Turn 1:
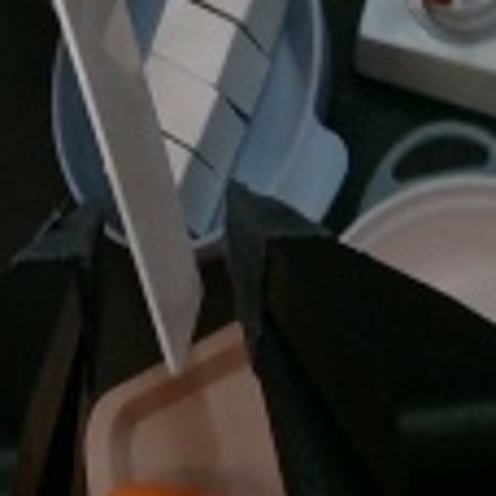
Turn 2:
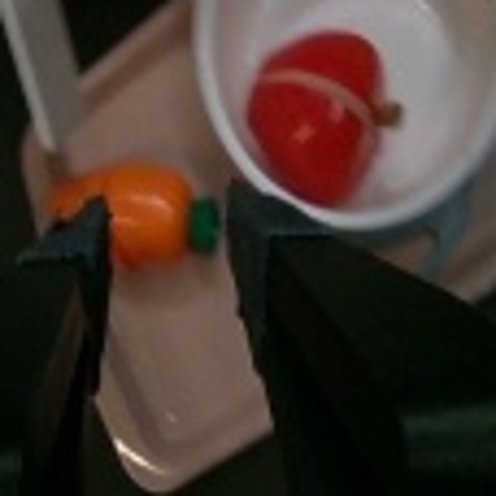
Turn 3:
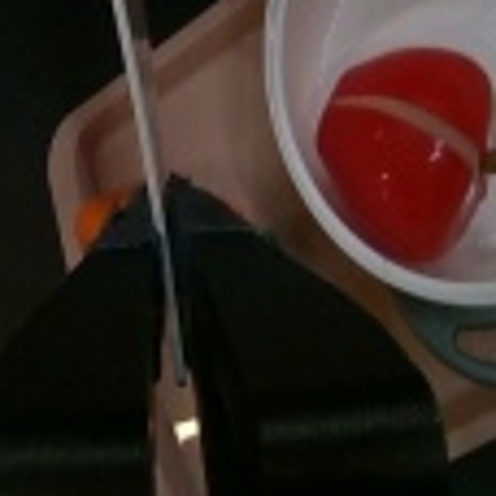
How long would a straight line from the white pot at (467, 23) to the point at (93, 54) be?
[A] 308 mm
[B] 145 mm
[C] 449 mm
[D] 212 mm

[B] 145 mm

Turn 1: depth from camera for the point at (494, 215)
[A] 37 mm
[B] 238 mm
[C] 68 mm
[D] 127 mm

[B] 238 mm

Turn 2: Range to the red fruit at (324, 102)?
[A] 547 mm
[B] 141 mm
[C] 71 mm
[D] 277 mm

[D] 277 mm

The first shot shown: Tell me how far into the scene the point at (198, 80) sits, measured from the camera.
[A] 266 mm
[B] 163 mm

[A] 266 mm

